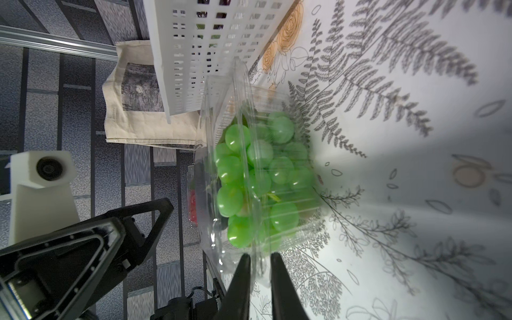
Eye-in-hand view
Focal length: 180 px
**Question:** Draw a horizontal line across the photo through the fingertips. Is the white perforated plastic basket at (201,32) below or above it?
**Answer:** above

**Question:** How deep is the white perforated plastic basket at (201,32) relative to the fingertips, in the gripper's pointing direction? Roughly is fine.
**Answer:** around 11 centimetres

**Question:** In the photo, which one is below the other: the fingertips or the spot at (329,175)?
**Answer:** the fingertips

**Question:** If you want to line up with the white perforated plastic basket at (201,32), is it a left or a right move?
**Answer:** left

